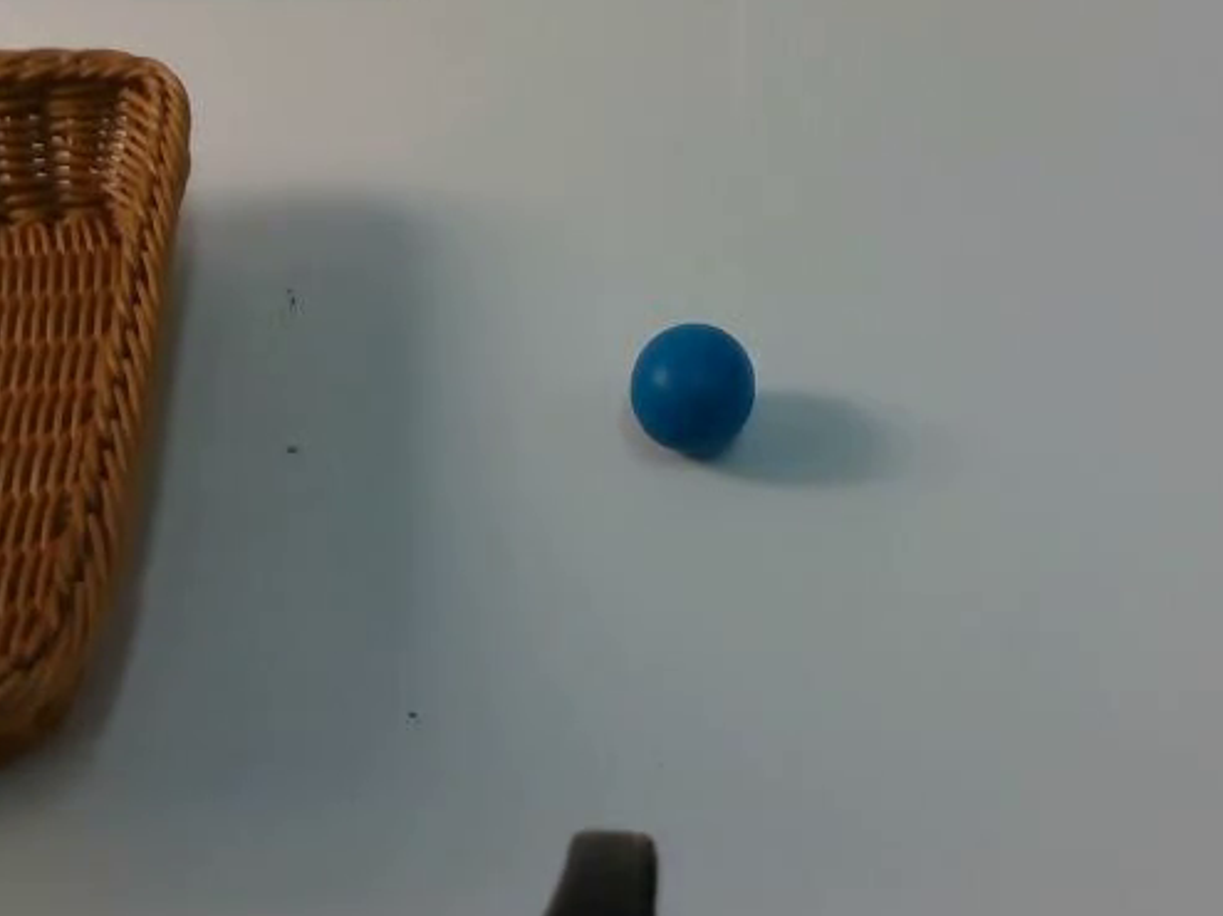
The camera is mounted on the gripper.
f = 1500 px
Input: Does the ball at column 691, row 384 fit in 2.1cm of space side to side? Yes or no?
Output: no
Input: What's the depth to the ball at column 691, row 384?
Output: 47.5cm
